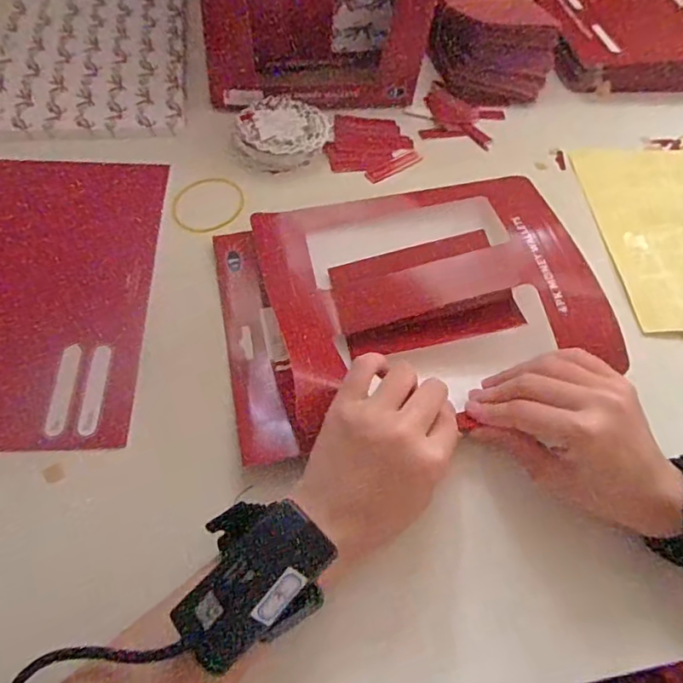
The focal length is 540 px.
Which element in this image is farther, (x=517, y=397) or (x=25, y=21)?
(x=25, y=21)

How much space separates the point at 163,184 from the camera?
0.453m

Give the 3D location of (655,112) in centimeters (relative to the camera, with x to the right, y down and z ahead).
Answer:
(34.6, -25.2, 59.2)

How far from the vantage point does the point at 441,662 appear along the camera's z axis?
30.9 cm

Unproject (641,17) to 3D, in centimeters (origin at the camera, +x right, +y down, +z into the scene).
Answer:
(35.8, -38.6, 64.1)

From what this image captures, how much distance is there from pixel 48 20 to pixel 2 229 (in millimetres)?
294

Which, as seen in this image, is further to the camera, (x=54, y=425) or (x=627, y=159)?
(x=627, y=159)

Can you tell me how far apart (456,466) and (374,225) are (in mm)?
205

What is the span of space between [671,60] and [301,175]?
0.442m

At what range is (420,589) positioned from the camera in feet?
1.036

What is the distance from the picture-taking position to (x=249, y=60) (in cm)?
50.0

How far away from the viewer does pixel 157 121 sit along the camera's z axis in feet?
1.613

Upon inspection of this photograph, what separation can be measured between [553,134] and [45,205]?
1.572 feet

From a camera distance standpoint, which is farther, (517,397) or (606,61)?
(606,61)

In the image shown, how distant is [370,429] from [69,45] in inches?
20.18

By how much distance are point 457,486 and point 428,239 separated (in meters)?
0.196

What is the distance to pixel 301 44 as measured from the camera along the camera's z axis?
1.687 feet

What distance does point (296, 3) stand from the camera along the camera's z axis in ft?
1.618

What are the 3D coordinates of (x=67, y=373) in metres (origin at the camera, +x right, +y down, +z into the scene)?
(-0.181, 0.021, 0.356)

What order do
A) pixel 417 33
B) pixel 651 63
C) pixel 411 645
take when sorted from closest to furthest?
pixel 411 645 → pixel 417 33 → pixel 651 63

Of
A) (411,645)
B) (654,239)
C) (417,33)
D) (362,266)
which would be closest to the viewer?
(411,645)

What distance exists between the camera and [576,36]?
60.9 centimetres

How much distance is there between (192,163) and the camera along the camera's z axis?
46.7cm
